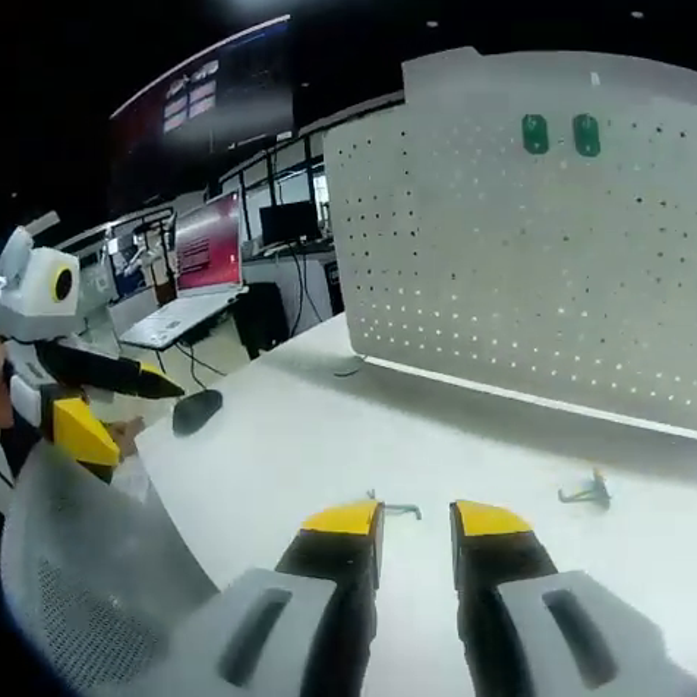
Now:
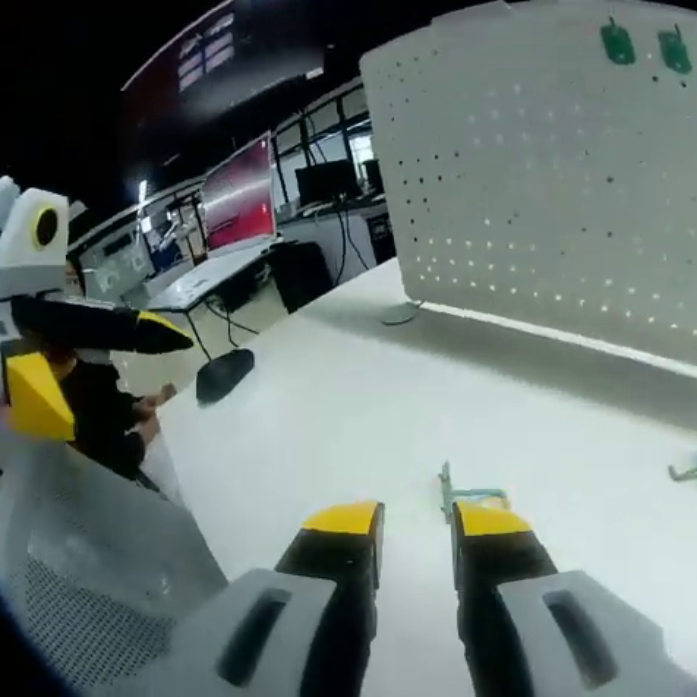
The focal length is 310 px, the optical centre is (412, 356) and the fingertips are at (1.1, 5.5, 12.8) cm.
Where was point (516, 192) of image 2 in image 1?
[448, 263]
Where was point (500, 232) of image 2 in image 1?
[429, 300]
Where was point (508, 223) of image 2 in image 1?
[440, 290]
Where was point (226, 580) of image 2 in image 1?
[215, 587]
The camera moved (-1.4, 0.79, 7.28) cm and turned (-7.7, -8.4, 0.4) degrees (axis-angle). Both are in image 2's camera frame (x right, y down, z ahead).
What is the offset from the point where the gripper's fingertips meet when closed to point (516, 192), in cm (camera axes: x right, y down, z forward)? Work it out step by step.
Same point in image 1: (448, 263)
Lens distortion: too large to triangulate
Depth by eye ~ 25.8 cm
Right of the camera ~ 10.1 cm
Down from the camera ~ -15.9 cm
From the fingertips = (right, down, depth) - fingertips = (10.1, -15.9, 25.8) - (1.1, 5.5, 12.8) = (9.0, -21.4, 13.0) cm
Between the fingers? no
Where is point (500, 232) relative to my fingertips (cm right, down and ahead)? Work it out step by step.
Same point in image 1: (429, 300)
Lens distortion: too large to triangulate
Depth by eye ~ 29.4 cm
Right of the camera ~ 9.1 cm
Down from the camera ~ -12.9 cm
From the fingertips = (right, down, depth) - fingertips = (9.1, -12.9, 29.4) - (1.1, 5.5, 12.8) = (8.0, -18.4, 16.6) cm
Between the fingers? no
